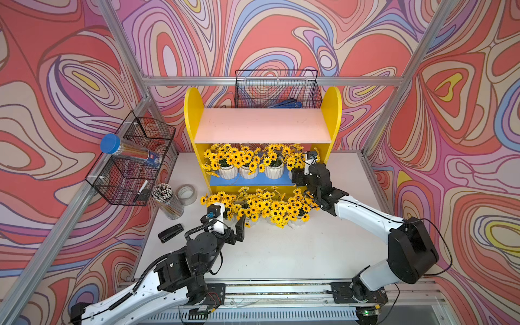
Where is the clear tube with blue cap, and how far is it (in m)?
(153, 158), 0.770 m
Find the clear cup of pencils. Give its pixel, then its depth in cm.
(162, 194), 81.5 cm
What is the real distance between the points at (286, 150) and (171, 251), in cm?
54.0
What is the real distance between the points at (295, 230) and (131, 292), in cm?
64.9
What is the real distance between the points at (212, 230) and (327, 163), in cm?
49.5
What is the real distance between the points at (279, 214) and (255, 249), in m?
0.25
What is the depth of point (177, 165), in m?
1.18
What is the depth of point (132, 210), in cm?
85.5
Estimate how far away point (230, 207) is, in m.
0.85
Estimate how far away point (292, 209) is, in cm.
81.8
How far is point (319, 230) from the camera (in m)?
0.92
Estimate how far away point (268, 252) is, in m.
0.84
